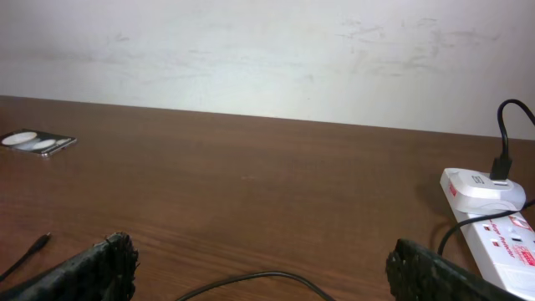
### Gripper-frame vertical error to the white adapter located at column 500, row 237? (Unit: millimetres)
down 130 mm

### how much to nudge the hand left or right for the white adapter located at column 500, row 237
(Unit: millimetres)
right 246 mm

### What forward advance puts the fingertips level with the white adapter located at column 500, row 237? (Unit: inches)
~5.8 in

